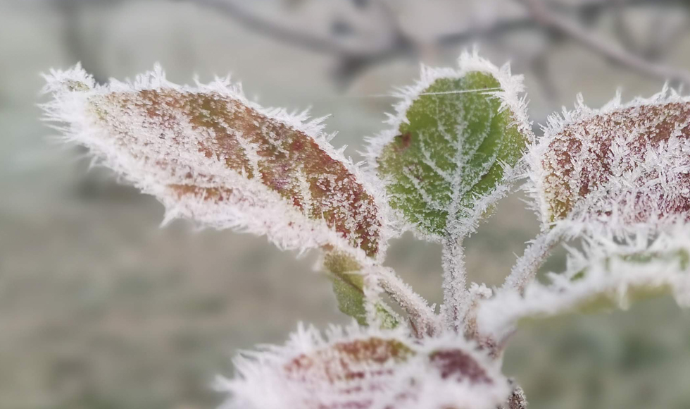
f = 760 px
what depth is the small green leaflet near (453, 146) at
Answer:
It's about 10.4 centimeters away.
